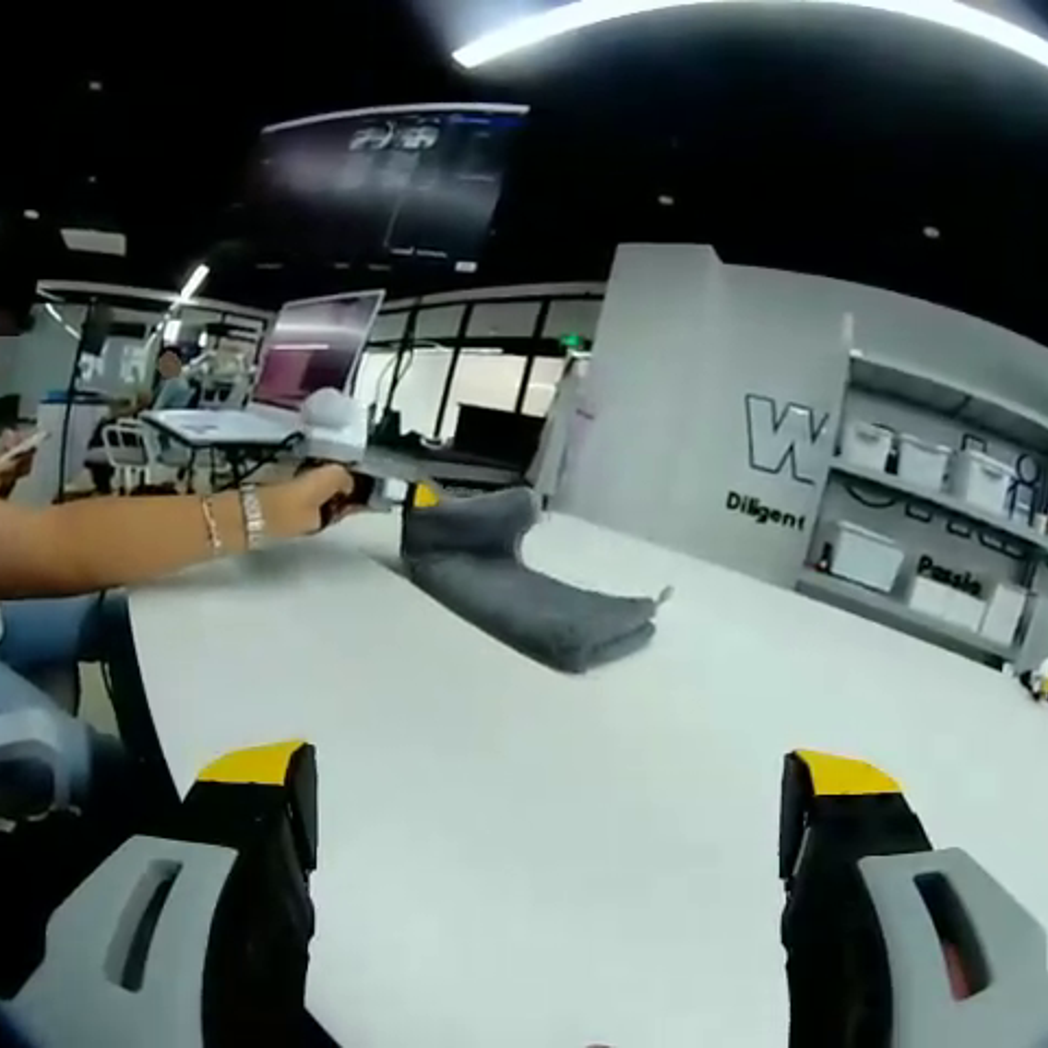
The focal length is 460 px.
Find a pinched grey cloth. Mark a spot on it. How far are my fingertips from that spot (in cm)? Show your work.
Where the fingertips would meet: pixel (577, 733), depth ≈ 12.8 cm
Pinched grey cloth: pixel (461, 544), depth ≈ 53.8 cm
Forward = object depth - fingertip depth = 53.8 - 12.8 = 41.0 cm
Right of the fingertips ≈ -10.1 cm
Down from the fingertips ≈ -5.6 cm
Distance = √(forward² + right² + down²) = √(41.0² + (-10.1)² + (-5.6)²) = 42.6 cm
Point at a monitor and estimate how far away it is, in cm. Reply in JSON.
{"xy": [317, 339], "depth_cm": 69.0}
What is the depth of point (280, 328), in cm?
76.6
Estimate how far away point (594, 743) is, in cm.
29.1
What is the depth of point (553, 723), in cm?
30.6
